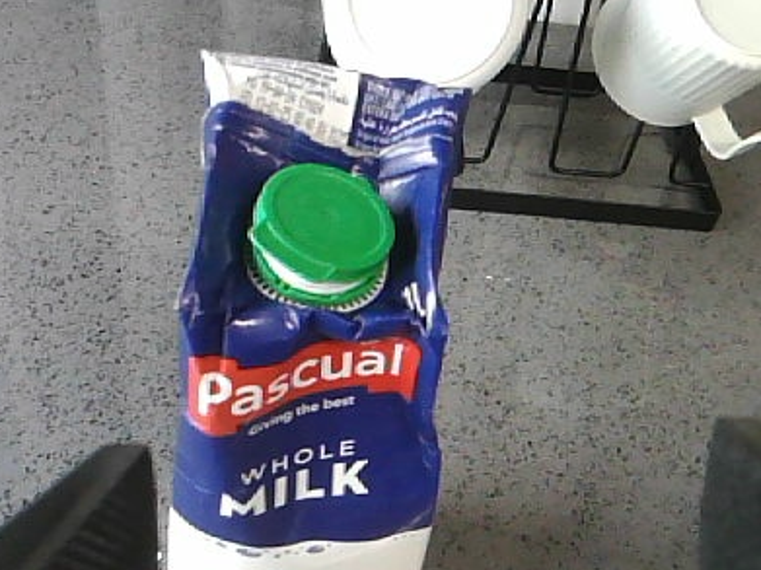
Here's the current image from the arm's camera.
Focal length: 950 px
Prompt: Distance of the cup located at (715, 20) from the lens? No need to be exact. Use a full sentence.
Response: The z-distance from the camera to the cup located at (715, 20) is 414 millimetres.

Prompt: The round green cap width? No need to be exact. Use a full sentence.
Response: Edge to edge, the round green cap spans 29 millimetres.

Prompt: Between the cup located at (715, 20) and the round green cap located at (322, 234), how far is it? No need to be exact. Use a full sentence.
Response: The round green cap located at (322, 234) and the cup located at (715, 20) are 273 millimetres apart.

